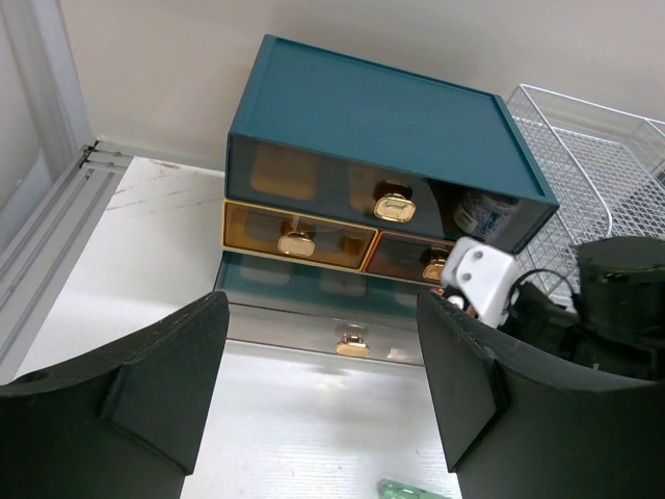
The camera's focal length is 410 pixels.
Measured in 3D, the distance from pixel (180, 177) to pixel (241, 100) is 29 centimeters.
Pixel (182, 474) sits 11 centimeters from the camera.
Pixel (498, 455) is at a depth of 8 centimeters.
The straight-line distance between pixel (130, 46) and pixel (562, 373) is 66 centimeters.
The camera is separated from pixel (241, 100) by 39 centimeters.
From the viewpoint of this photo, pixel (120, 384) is 8 centimeters away.
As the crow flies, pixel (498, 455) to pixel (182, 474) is 8 centimeters.
